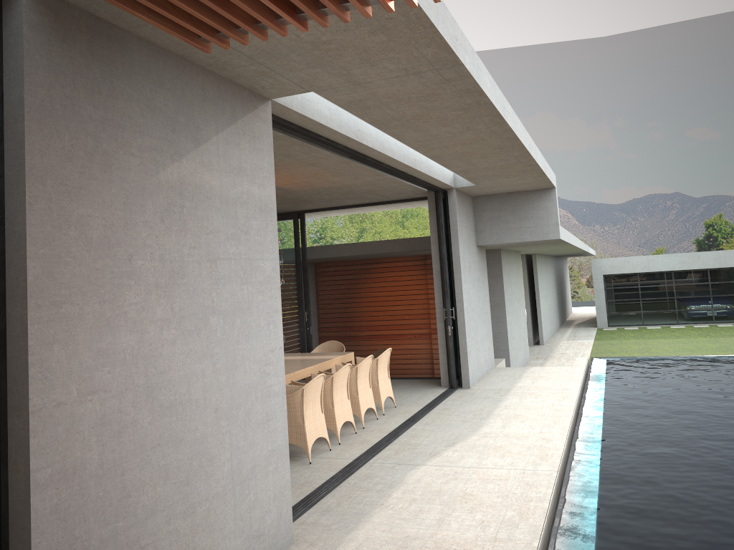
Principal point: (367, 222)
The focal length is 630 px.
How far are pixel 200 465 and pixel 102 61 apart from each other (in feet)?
7.51

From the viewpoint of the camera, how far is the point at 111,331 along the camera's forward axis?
3.10 metres

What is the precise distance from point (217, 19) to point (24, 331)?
1623mm

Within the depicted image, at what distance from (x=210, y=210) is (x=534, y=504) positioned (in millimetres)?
3420

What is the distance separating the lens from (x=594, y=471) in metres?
5.72

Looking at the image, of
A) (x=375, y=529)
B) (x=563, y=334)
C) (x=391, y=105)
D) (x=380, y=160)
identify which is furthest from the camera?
(x=563, y=334)

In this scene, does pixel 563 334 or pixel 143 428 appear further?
pixel 563 334

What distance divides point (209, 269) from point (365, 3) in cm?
190

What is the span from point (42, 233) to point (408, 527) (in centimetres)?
341

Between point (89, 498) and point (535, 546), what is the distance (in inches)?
114

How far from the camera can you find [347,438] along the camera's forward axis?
737cm

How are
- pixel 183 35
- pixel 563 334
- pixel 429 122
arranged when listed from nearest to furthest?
pixel 183 35, pixel 429 122, pixel 563 334

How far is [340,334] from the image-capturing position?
15907 millimetres

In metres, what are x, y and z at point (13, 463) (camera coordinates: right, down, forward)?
(-1.48, 1.01, 2.65)

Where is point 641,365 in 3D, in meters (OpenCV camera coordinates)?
(4.96, 2.59, 11.42)

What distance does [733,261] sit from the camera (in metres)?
24.0

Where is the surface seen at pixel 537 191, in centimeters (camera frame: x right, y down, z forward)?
(307, -55, 1139)

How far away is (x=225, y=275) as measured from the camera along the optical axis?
4062 millimetres

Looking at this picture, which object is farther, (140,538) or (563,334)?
(563,334)

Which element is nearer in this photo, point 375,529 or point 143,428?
point 143,428

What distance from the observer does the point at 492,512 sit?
4.89 m

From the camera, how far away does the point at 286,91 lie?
4.67m

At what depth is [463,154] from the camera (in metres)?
7.59
